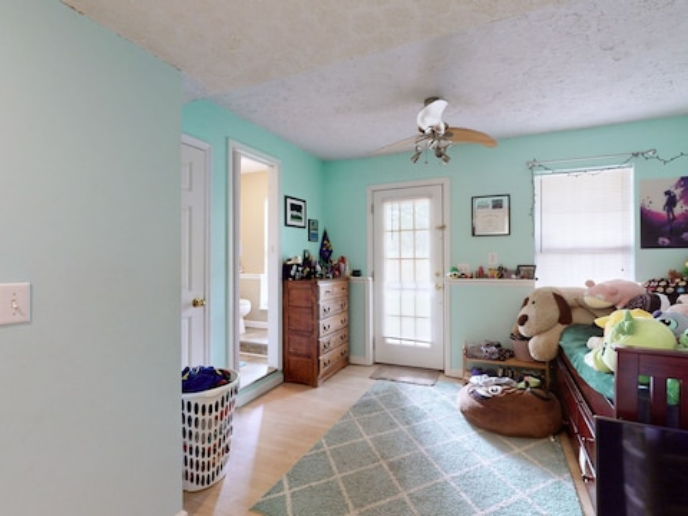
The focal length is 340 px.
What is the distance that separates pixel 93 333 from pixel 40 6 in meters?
1.09

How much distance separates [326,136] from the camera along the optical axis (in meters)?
3.30

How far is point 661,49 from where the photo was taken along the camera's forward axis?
5.92ft

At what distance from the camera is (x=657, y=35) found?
5.53 ft

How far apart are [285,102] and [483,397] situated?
2648 millimetres

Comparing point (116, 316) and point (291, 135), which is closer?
point (116, 316)

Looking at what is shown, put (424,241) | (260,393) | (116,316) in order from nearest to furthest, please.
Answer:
(116,316) → (260,393) → (424,241)

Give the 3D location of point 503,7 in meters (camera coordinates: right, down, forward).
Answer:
(0.56, -0.87, 1.15)

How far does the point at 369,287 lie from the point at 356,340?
25.6 inches

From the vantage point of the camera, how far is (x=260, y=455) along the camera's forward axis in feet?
7.20

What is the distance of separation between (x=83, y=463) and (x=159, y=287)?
2.17 ft

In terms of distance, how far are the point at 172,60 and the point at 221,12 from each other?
44 centimetres

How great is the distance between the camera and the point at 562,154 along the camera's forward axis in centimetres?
310

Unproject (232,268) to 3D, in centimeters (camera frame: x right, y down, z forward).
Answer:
(-91, 9, 283)

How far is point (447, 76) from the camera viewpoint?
2156 millimetres

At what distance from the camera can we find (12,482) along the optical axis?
1057 millimetres

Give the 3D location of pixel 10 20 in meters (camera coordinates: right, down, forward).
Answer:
(-1.00, -0.71, 1.06)

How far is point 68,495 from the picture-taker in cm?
118

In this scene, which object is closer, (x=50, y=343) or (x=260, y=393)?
(x=50, y=343)

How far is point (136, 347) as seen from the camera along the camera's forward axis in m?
1.40

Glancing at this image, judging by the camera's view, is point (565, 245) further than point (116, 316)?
Yes

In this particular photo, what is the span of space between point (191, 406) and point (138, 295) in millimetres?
806

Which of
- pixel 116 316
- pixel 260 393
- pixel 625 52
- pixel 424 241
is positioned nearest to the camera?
pixel 116 316
